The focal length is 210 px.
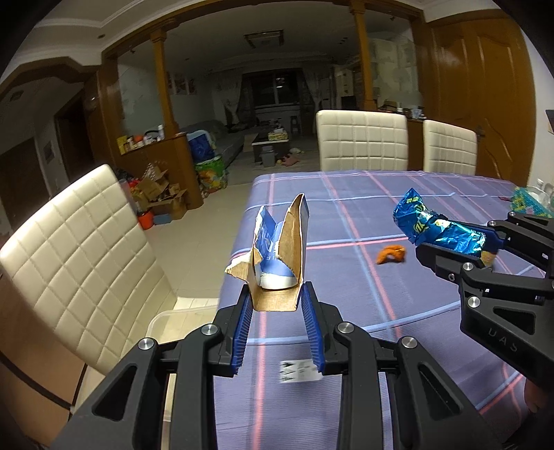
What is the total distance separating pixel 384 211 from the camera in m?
0.43

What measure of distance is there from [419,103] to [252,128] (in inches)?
176.04

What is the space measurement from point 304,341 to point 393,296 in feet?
0.45

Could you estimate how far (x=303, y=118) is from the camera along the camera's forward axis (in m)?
5.31

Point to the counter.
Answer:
[398, 194]

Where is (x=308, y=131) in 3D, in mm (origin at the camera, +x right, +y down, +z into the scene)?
(895, -2919, 5476)

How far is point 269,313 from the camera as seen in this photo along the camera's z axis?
0.26 metres

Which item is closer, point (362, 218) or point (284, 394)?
point (284, 394)

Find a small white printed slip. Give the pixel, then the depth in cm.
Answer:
(300,371), 18.9 cm

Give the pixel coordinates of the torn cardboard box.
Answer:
[277,249]

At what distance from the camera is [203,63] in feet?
11.63

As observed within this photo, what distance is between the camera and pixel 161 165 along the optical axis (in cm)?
202.1

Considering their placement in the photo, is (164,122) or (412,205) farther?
(164,122)

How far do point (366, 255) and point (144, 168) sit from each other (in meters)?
2.51

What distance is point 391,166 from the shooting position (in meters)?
0.78

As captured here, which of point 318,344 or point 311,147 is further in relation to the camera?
point 311,147

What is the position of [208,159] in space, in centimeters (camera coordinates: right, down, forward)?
(-90.1, -99.4, 259.3)

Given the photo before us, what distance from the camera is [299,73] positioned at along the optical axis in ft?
15.10

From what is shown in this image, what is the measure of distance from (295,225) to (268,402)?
174 mm

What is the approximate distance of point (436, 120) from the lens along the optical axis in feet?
5.07
